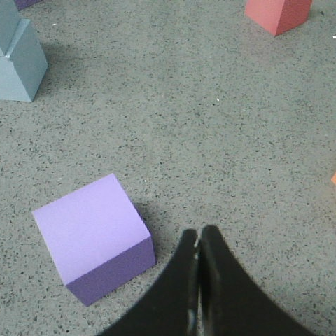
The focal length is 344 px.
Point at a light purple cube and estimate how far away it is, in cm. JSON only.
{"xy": [93, 237], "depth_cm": 23.3}
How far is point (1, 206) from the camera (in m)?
0.304
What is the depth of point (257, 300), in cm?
7.4
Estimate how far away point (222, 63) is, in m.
0.428
